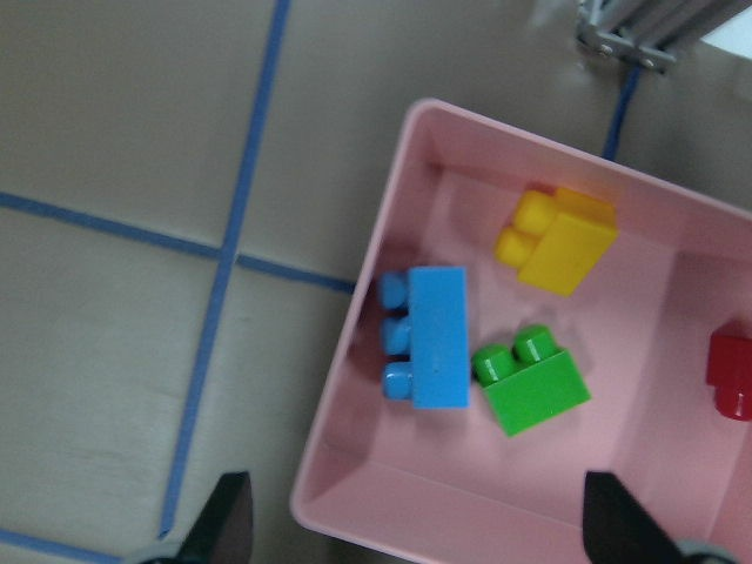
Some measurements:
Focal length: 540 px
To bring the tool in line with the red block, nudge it right.
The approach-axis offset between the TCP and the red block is 240 mm.
